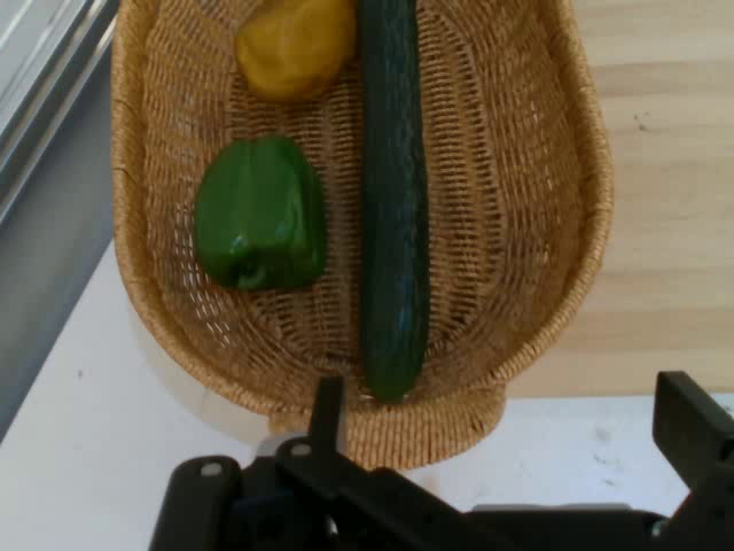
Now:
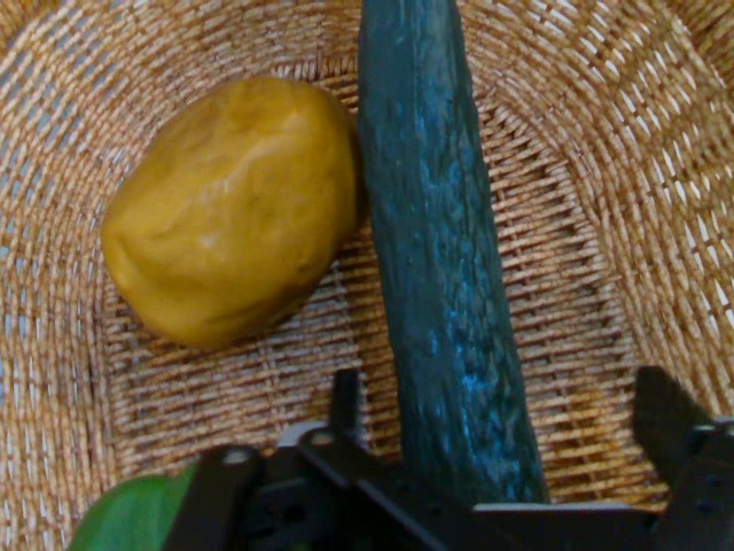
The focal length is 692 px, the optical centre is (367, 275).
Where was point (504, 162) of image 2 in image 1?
[440, 42]
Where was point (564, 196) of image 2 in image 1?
[468, 60]
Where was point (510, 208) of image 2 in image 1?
[439, 64]
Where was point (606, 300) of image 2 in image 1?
[479, 111]
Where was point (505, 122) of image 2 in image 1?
[443, 22]
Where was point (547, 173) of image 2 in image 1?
[461, 49]
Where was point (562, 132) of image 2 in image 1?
[472, 29]
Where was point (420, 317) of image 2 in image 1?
[376, 85]
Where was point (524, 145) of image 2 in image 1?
[452, 34]
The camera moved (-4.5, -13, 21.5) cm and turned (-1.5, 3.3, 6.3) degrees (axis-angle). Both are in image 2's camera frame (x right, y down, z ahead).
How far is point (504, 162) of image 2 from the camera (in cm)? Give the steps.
Same point in image 1: (440, 42)
Lens distortion: small
Without the rotation = (440, 42) rotated by (1.5, -3.3, -6.3) degrees = (373, 18)
Disparity in y = 18 - 162 = -144 px
Pixels from centre = 18 - 275 = -257 px
Depth = (focal length * move down - pixels from centre * move ahead) / disparity = (692 * (-13) - (-257) * 21.5) / (-144) = (-8996 - (-5525.5)) / (-144) = -3470.5 / (-144) = 24.1 cm
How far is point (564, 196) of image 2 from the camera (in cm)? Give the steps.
Same point in image 1: (468, 60)
Lens distortion: small
Without the rotation = (468, 60) rotated by (1.5, -3.3, -6.3) degrees = (403, 34)
Disparity in y = 34 - 196 = -162 px
Pixels from centre = 34 - 275 = -241 px
Depth = (focal length * move down - pixels from centre * move ahead) / disparity = (692 * (-13) - (-241) * 21.5) / (-162) = (-8996 - (-5181.5)) / (-162) = -3814.5 / (-162) = 23.5 cm
